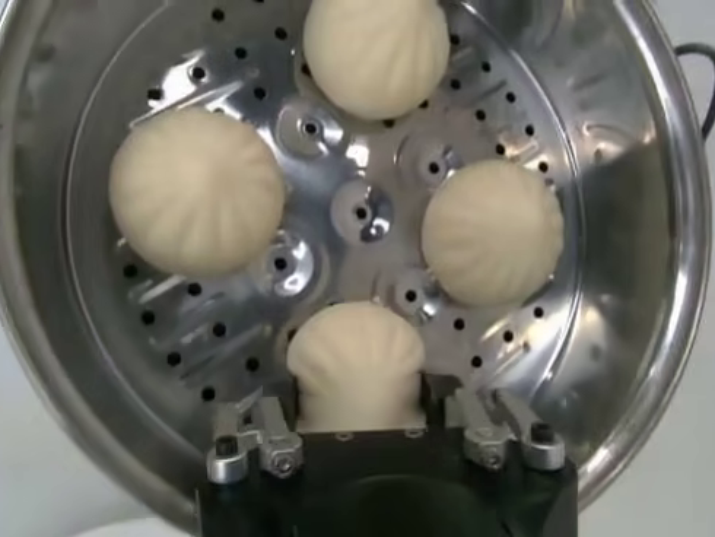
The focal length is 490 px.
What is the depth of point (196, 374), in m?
0.221
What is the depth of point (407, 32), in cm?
21.5
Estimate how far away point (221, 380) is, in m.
0.234
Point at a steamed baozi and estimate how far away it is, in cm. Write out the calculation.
Pixel: (197, 181)
Edge pixels: (111, 178), (282, 207)
Size in the image = √((282 − 111)² + (207 − 178)²) = 173 px
Real size ≈ 6.7 cm
Distance from the camera = focal length × real size ÷ size in the image = 490 × 6.7 ÷ 173 = 19.0 cm
